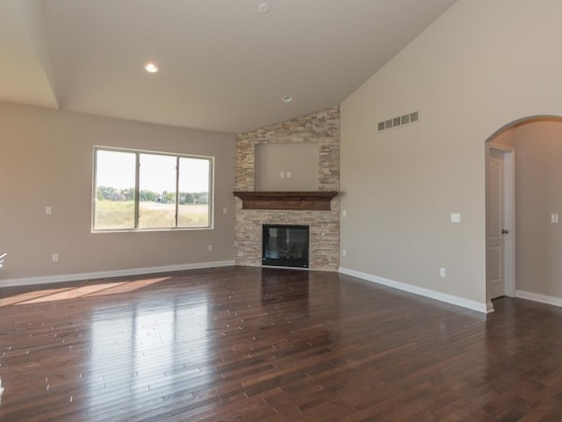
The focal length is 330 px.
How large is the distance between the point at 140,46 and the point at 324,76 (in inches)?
111

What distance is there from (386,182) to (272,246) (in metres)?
2.82

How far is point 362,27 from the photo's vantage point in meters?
4.44

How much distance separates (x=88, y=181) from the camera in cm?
561

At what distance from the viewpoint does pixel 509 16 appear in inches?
147

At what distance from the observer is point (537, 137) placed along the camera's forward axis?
445cm

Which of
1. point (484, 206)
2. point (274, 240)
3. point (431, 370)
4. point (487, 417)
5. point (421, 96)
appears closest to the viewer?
point (487, 417)

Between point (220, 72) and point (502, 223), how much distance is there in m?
4.76

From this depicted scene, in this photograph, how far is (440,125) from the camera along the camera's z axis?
14.7 feet

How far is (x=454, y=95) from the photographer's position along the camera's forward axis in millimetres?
4302

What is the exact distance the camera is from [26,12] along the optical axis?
9.97ft

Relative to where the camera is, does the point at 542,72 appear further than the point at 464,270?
No

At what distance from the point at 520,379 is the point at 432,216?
257cm

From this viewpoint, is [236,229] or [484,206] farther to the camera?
[236,229]

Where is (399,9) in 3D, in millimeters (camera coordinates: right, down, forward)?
(1557, -2643, 4235)

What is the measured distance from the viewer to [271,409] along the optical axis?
2.02 meters

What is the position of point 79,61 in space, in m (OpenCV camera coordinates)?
(-2.65, -1.97, 4.34)

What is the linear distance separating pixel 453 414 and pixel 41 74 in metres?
5.34

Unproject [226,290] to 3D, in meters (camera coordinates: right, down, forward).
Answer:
(-0.83, 1.21, 4.98)

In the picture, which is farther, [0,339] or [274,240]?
[274,240]

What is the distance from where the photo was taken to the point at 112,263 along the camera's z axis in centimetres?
584

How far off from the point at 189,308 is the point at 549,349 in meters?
3.76

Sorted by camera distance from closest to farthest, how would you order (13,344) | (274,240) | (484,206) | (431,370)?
1. (431,370)
2. (13,344)
3. (484,206)
4. (274,240)
